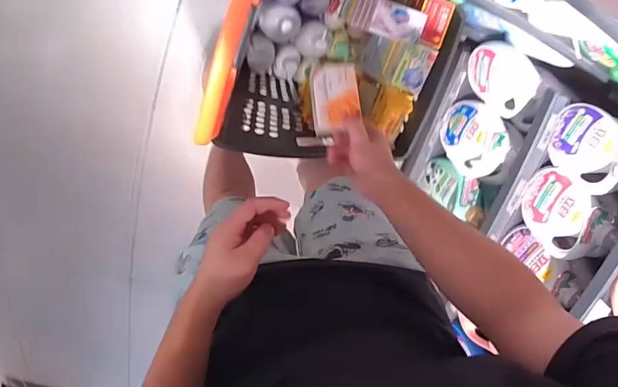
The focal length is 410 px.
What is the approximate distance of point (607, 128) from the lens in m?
0.778

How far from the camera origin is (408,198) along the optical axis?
1.686ft

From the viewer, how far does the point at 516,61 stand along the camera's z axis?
1.039 metres

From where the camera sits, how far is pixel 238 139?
730mm

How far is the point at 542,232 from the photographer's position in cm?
96.9

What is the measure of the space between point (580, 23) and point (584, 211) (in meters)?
0.451

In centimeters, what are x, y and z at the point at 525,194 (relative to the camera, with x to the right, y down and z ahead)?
(57.2, 0.9, 99.0)

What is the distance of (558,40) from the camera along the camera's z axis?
2.652ft

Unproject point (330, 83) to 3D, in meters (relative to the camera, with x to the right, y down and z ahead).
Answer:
(0.031, -0.163, 0.600)

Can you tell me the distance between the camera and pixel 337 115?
590mm

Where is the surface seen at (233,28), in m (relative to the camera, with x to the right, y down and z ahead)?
(-0.079, -0.166, 0.392)

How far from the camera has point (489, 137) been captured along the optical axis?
44.25 inches

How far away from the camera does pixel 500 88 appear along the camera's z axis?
1112mm
